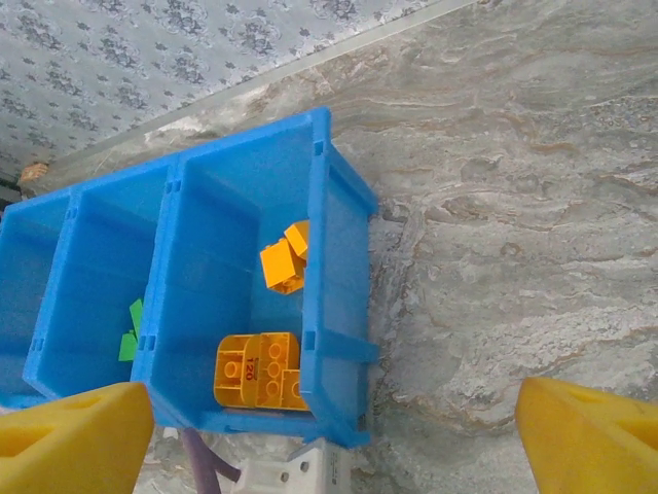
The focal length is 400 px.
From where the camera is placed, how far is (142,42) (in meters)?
0.500

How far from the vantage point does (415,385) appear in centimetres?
31.8

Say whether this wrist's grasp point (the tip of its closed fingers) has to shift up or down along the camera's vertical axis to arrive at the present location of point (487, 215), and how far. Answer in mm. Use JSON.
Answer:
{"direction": "up", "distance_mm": 62}

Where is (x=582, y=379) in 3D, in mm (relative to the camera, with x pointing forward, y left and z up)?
(269, -170, -89)

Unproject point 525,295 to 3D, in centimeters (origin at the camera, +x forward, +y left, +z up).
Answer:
(30.0, -14.7, -3.6)

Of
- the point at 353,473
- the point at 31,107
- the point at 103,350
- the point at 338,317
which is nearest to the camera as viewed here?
the point at 338,317

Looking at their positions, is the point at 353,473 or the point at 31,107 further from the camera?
the point at 31,107

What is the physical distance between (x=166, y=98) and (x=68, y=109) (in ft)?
0.544

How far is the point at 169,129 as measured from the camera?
1.916 feet

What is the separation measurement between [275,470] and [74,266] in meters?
0.301

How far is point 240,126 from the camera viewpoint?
0.512m

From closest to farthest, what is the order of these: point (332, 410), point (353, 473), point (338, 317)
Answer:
point (332, 410)
point (338, 317)
point (353, 473)

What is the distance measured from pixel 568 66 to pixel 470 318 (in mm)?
230

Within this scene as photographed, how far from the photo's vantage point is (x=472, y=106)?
368 mm

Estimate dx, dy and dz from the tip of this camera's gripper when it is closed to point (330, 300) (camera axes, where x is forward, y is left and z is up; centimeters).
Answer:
(19.0, 0.1, -0.1)

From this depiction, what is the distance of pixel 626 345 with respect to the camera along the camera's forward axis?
0.863ft

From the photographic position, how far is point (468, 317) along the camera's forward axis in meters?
0.315

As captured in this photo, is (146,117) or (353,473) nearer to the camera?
(353,473)

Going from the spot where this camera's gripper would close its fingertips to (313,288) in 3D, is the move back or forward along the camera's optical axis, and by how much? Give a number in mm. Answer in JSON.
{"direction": "forward", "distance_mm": 165}

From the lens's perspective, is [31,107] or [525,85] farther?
[31,107]

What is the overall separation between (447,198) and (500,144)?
6.3cm

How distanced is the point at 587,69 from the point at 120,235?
49.1cm

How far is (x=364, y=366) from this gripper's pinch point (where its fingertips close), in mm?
247

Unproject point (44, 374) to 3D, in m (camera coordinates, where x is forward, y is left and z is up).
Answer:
(0.379, 0.273, -0.121)

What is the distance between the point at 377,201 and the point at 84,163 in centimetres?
55.7

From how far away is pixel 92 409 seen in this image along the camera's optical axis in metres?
0.076

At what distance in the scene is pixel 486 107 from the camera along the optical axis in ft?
1.183
